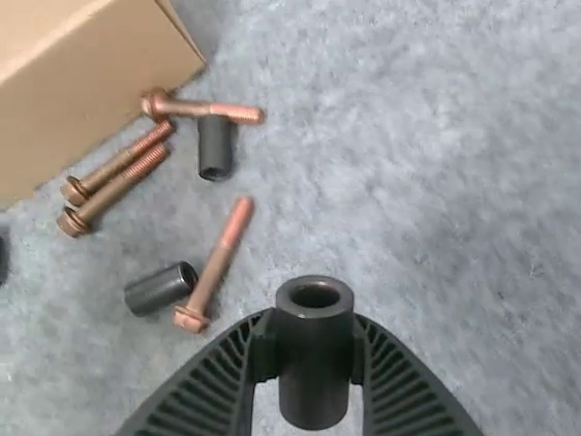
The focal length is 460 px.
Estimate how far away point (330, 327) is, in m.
0.114
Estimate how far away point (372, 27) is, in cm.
26.6
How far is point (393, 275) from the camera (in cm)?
22.4
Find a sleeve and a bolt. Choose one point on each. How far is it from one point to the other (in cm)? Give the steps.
Sleeve: pixel (312, 377), depth ≈ 12.0 cm
Bolt: pixel (218, 259), depth ≈ 24.1 cm
Difference across the image ≈ 6.2 cm
Depth difference = 24.1 - 12.0 = 12.1 cm
Straight-line distance = √(difference across the image² + depth difference²) = √(6.2² + 12.1²) = 13.6 cm
